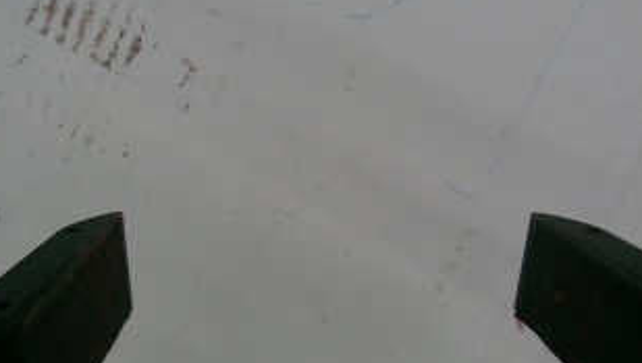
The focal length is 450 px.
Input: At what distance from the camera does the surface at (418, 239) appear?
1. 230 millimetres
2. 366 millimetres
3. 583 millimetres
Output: 1. 230 millimetres
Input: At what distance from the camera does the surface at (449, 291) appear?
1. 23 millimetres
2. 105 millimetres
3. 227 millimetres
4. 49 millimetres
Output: 3. 227 millimetres
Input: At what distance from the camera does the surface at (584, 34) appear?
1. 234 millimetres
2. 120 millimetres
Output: 1. 234 millimetres
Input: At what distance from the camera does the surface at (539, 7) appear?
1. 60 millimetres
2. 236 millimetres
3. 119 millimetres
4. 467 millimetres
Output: 2. 236 millimetres
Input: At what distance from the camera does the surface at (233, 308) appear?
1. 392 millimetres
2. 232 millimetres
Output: 2. 232 millimetres
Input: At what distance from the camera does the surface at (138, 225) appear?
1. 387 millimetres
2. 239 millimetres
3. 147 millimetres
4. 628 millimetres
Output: 2. 239 millimetres
